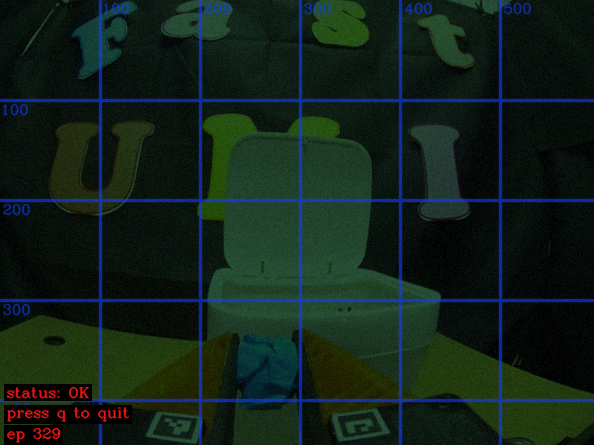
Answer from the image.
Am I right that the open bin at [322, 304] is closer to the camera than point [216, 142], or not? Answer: yes
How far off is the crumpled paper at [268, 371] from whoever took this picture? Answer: about 11.7 centimetres
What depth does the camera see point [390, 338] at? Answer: about 19.4 centimetres
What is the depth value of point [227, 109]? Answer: about 69.1 centimetres
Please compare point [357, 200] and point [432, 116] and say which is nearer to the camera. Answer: point [357, 200]
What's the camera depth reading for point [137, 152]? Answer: about 64.9 centimetres
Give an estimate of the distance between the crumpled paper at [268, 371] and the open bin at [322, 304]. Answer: about 26.4 centimetres
